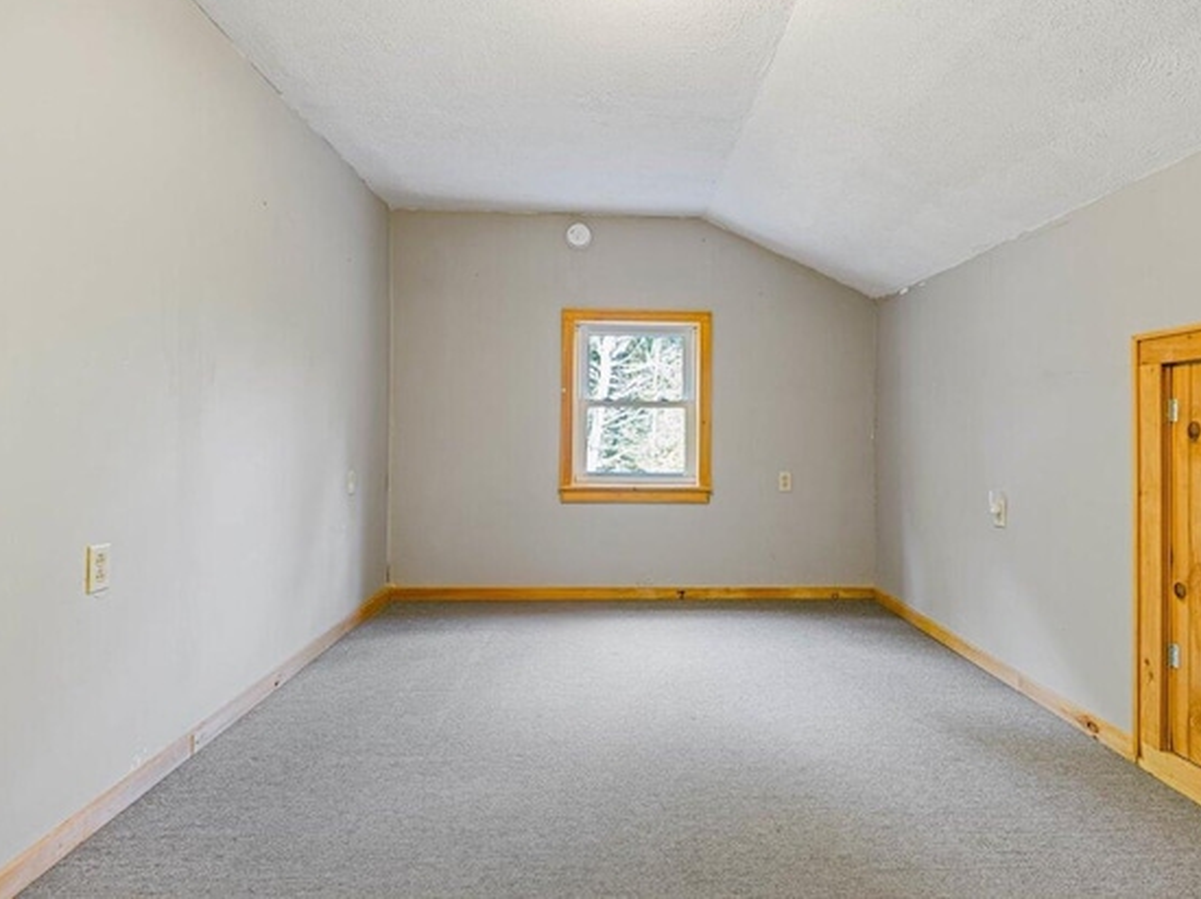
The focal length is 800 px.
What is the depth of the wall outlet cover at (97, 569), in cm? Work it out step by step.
Opposite edges: (98, 544), (96, 594)
Real size ≈ 13.4 cm
Apparent size = sqrt((98 - 96)^2 + (594 - 544)^2) = 50 px
Distance = focal length * real size / apparent size = 800 * 13.4 / 50 = 214.4 cm
